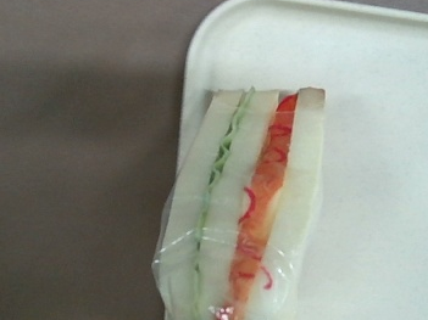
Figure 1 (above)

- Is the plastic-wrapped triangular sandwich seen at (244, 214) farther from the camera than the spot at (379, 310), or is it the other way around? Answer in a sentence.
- As for the plastic-wrapped triangular sandwich seen at (244, 214) and the spot at (379, 310), the farther away is the spot at (379, 310).
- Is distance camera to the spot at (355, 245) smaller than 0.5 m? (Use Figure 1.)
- yes
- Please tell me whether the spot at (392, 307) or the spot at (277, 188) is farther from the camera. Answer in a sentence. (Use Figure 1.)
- Comparing the spot at (392, 307) with the spot at (277, 188), the object at greater depth is the spot at (392, 307).
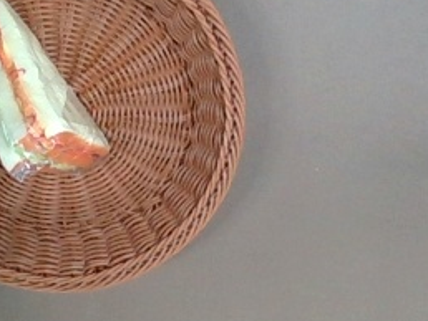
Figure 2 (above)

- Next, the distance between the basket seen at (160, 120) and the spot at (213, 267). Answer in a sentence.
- The distance of the basket seen at (160, 120) from the spot at (213, 267) is about 0.149 m.
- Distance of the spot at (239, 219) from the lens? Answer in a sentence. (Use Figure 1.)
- The spot at (239, 219) sits 0.148 m from the camera.
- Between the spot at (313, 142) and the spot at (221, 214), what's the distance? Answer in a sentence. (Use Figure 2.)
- The Euclidean distance from the spot at (313, 142) to the spot at (221, 214) measures 0.101 m.
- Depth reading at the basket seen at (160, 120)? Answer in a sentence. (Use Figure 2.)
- The basket seen at (160, 120) lies at roughly 0.537 m from the camera.
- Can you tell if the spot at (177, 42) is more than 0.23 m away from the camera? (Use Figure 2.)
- yes
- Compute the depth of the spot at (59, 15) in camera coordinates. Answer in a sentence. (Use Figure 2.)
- The distance from the camera to the spot at (59, 15) is 0.505 m.
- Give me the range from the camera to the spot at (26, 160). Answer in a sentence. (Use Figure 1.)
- The distance between the camera and the spot at (26, 160) comes out to 0.237 m.
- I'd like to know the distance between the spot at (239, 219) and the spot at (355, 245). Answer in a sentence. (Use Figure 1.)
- Measured in 3D, the distance from the spot at (239, 219) to the spot at (355, 245) is 0.112 m.
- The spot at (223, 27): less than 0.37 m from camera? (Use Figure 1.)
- yes
